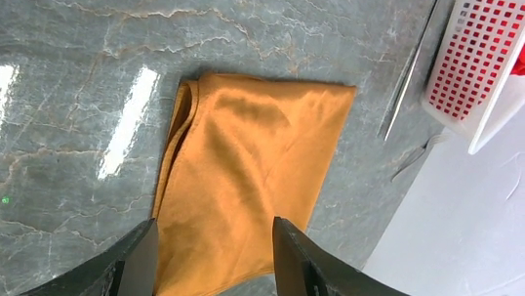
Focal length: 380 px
Relative to the end effector, the cloth near (253, 141) falls on the right.
The approach depth from the fingertips to the cloth near (253, 141) is about 15.9 centimeters.
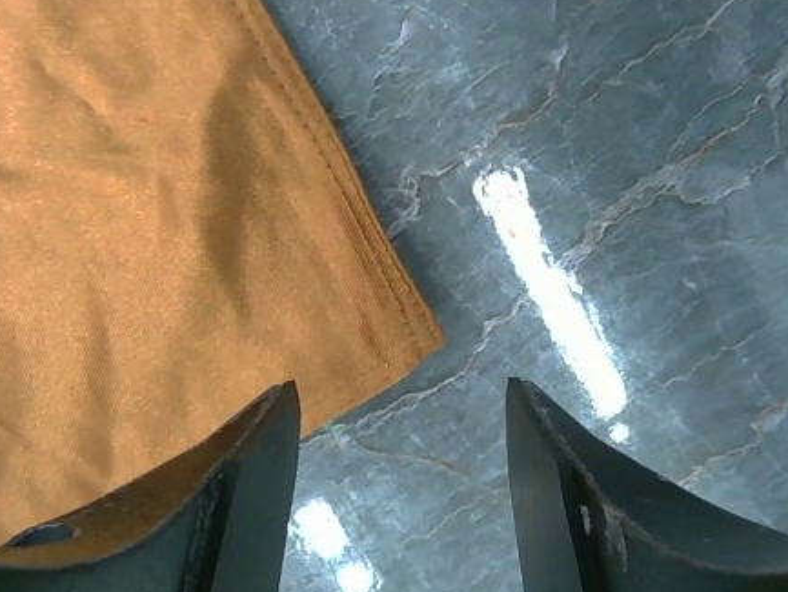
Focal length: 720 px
Relative to the end effector, the cloth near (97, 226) falls on the left.
The approach depth from the fingertips to the cloth is about 5.2 centimeters.
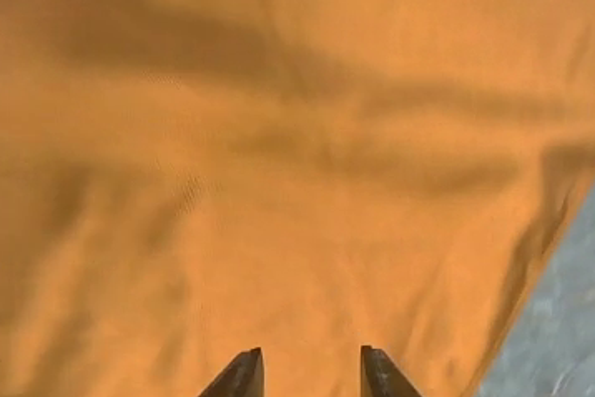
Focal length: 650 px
Relative to the end effector, the cloth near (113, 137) falls on the left.
The approach depth from the fingertips to the cloth is about 8.1 centimeters.
